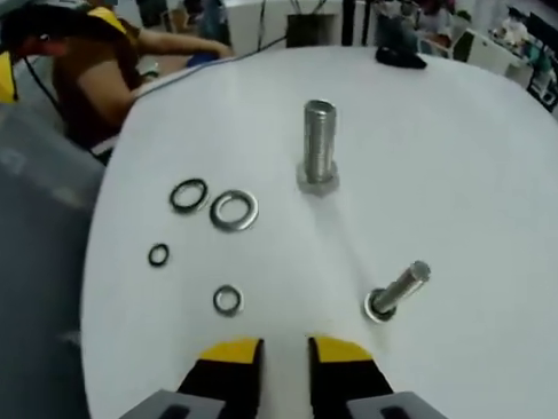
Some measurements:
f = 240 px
What's the z-distance of the spot at pixel 167,330 from the camera? (Unit: inches)
Answer: Roughly 5 in.
Give me the direct distance from the spot at pixel 128,64 to the spot at pixel 117,252. (Unit: inches)
Answer: ~24 in
How far off is the spot at pixel 236,226 from the spot at pixel 119,346? (Unit: inches)
Answer: approx 5 in
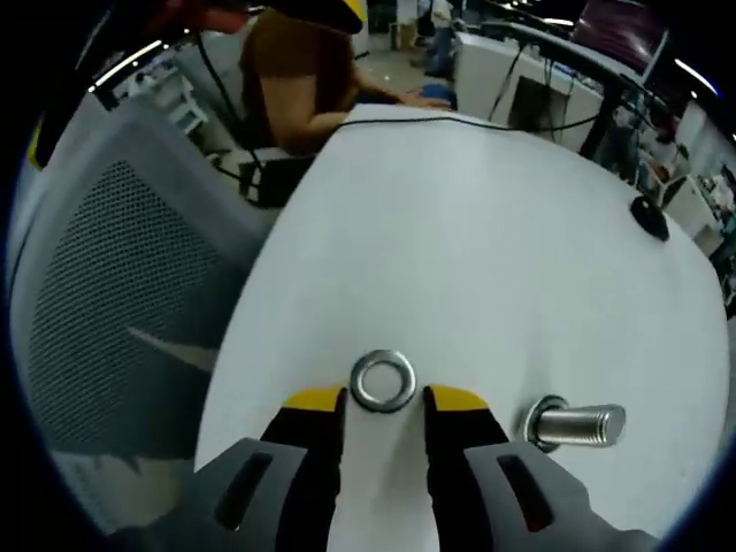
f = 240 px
What's the z-distance of the spot at pixel 412,198 from the camera? (Unit: inches)
Answer: Roughly 7 in.
Give me the direct distance from the spot at pixel 407,190 to the spot at pixel 259,426. (Unit: inches)
Answer: ~8 in
How far off is the spot at pixel 427,311 from the spot at pixel 412,198? (Unit: inches)
Answer: approx 4 in
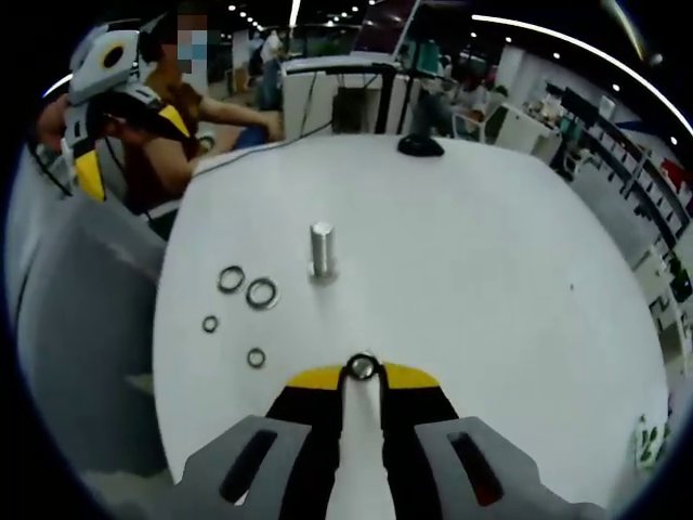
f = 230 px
What's the z-distance of the spot at pixel 533,181 from the camera? (Unit: inches)
Answer: Roughly 19 in.
Give me the direct distance from the spot at pixel 302,164 to the spot at pixel 194,326. (Unit: inches)
Answer: ~12 in
How far off is the spot at pixel 428,176 from the spot at pixel 210,320? (Unit: inches)
Answer: approx 16 in
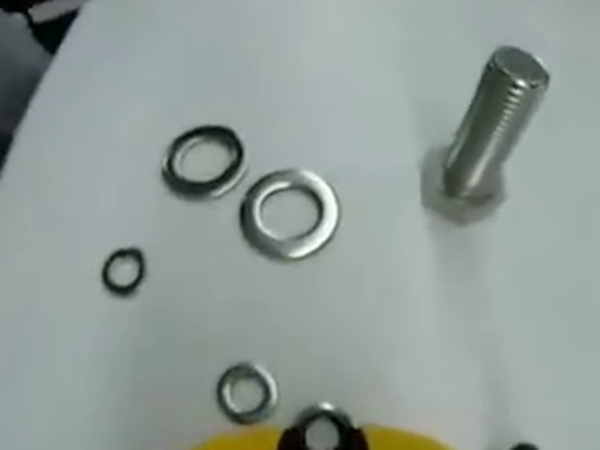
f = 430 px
What's the z-distance of the spot at pixel 176,99 from the camera? (Unit: inches)
Answer: Roughly 7 in.
Give me the direct distance from the spot at pixel 378,91 to the spot at pixel 249,325. (Unit: inches)
Answer: ~5 in
How far off is the spot at pixel 176,99 from the spot at pixel 144,414? (Unit: inches)
Answer: approx 5 in
